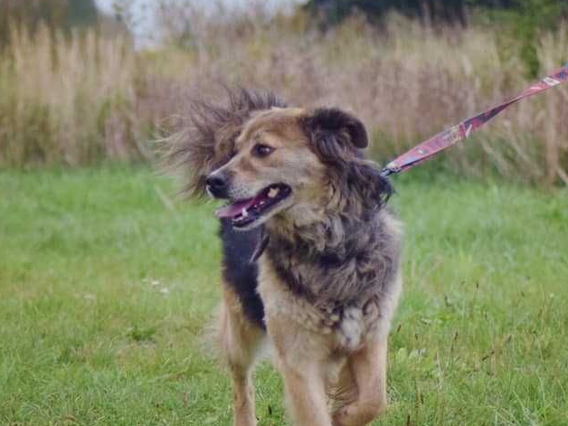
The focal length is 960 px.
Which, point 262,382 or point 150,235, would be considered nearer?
point 262,382

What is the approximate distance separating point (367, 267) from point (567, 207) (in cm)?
507

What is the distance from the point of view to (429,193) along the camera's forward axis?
9.79 meters

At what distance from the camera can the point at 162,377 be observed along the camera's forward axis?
4.96m

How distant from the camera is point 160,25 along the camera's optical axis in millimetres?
15318

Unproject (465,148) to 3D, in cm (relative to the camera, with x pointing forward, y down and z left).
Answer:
(1051, -70, -198)

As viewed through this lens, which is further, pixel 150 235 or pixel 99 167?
pixel 99 167

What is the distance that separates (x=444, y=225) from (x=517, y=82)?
3.67 metres

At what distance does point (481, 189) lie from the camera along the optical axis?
9562mm

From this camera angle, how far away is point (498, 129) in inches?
398

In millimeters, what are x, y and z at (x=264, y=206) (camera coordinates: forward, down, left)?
(3868, -25, 77)

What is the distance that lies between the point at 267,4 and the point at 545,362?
12373 mm

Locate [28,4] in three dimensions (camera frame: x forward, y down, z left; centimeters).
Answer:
(2076, -441, 540)

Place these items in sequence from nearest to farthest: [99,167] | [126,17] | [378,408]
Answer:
[378,408], [99,167], [126,17]

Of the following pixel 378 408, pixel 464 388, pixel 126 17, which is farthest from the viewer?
pixel 126 17

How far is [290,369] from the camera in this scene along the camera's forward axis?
145 inches

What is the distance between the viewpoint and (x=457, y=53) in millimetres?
12135

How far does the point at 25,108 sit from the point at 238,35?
3725 millimetres

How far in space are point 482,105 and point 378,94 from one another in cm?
133

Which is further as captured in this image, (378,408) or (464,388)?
(464,388)

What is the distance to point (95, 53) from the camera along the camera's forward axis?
14.7 metres

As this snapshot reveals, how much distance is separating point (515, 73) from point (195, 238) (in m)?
4.74

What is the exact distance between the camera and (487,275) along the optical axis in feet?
21.4
